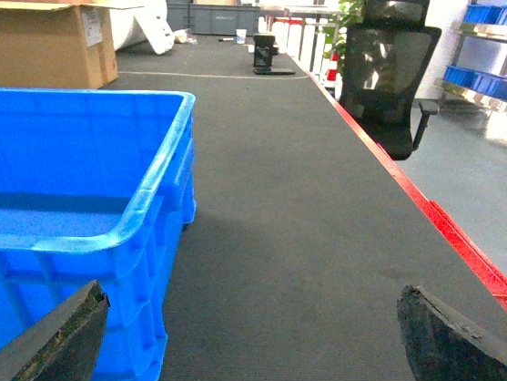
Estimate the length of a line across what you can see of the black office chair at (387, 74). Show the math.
Actual size ≈ 42.8 cm
Edges: (342, 67), (422, 80)
Size in the image = √((422 − 342)² + (80 − 67)²) = 81 px
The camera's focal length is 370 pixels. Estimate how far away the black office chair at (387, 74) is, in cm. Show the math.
Distance from the camera = focal length × actual size ÷ size in the image = 370 × 42.8 ÷ 81 = 195.5 cm
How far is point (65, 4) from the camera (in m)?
0.988
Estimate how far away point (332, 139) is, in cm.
86.3
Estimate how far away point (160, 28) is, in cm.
179.8
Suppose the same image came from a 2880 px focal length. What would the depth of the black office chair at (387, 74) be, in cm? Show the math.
Distance from the camera = focal length × actual size ÷ size in the image = 2880 × 42.8 ÷ 81 = 1521.8 cm
